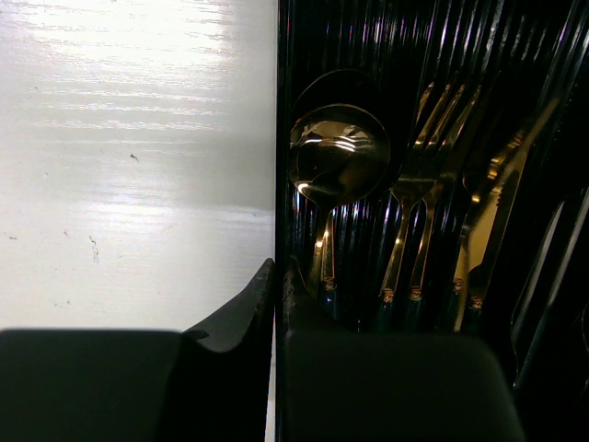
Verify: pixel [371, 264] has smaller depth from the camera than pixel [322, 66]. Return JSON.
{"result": false}

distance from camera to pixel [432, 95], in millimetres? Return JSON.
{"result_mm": 146}

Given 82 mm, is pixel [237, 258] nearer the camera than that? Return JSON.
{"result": false}

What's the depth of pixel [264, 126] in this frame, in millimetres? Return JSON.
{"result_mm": 153}

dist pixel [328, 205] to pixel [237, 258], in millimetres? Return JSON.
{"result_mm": 57}

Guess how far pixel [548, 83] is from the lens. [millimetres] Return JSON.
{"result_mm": 147}

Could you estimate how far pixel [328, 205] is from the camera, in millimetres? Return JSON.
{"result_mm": 157}

